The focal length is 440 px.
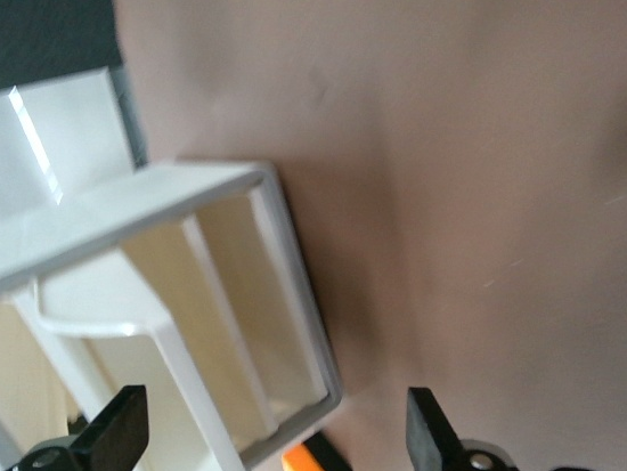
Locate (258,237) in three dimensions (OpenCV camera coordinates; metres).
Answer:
(-0.054, 0.002, 0.430)

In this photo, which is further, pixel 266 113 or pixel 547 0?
pixel 266 113

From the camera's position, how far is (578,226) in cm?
19.0

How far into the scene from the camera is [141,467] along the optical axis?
0.386 meters

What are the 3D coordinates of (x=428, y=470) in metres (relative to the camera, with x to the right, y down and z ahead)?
(0.032, 0.066, 0.123)

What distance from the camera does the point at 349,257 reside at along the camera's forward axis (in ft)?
1.181

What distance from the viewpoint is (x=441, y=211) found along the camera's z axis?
10.02 inches

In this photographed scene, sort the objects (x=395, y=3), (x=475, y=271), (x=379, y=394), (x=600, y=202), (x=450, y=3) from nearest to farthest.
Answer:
1. (x=600, y=202)
2. (x=450, y=3)
3. (x=395, y=3)
4. (x=475, y=271)
5. (x=379, y=394)

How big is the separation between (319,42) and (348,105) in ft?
0.146

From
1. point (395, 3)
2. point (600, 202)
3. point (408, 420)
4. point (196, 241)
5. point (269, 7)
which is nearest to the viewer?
point (408, 420)

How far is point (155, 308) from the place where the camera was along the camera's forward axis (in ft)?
0.851

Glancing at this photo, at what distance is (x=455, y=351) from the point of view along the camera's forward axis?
0.960 ft

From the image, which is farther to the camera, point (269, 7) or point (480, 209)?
point (269, 7)

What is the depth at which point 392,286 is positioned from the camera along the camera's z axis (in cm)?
32.4

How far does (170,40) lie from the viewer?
50.2cm

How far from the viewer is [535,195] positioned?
20.1 centimetres

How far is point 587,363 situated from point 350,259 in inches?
7.25

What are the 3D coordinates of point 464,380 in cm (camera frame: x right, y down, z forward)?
(10.2, 9.8, 29.6)

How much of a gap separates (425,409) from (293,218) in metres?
0.299

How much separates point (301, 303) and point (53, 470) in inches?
13.30

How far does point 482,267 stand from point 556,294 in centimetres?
4.2

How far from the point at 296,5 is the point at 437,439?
0.272m

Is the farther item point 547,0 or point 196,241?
point 196,241
